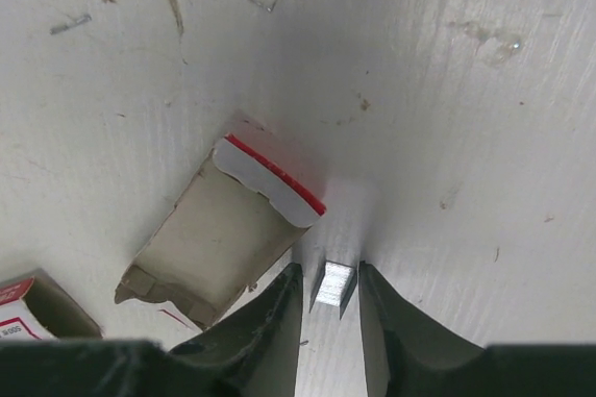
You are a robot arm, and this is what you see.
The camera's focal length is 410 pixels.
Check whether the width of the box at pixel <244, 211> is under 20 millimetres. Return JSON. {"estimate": false}
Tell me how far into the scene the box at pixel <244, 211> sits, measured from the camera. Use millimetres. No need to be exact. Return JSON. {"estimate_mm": 136}
